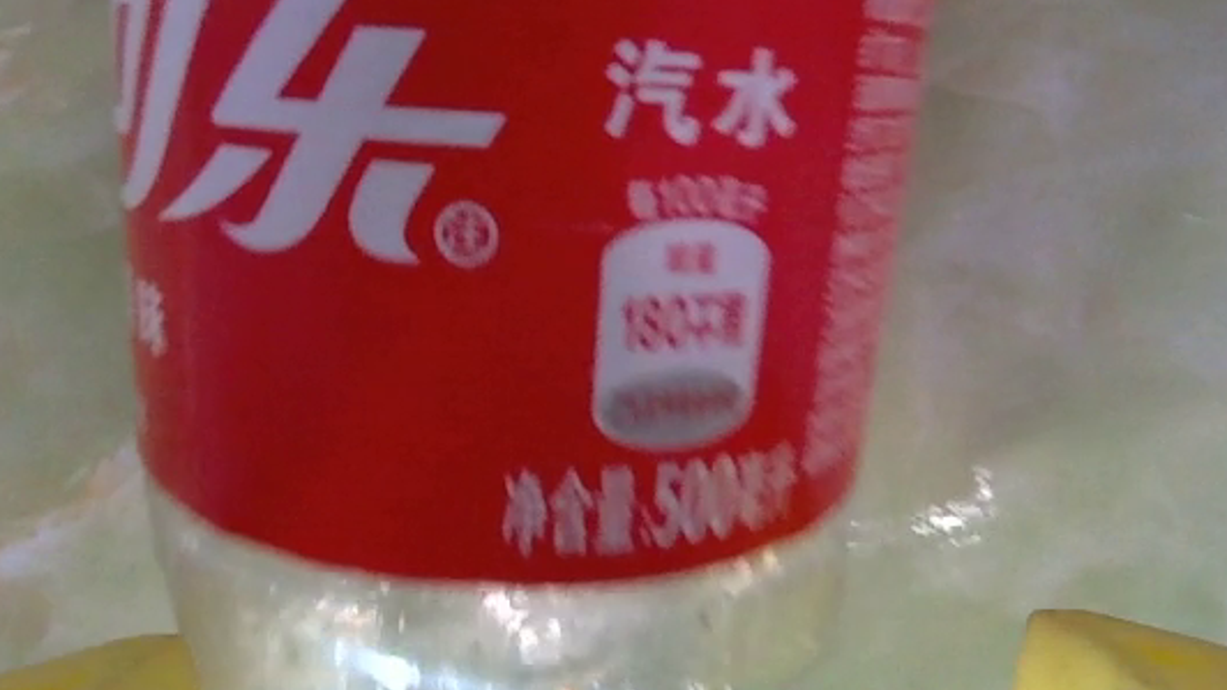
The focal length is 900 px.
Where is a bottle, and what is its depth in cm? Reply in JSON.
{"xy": [520, 70], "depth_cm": 4.7}
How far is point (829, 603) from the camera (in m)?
0.12
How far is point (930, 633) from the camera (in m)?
0.12
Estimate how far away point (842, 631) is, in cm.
12.5
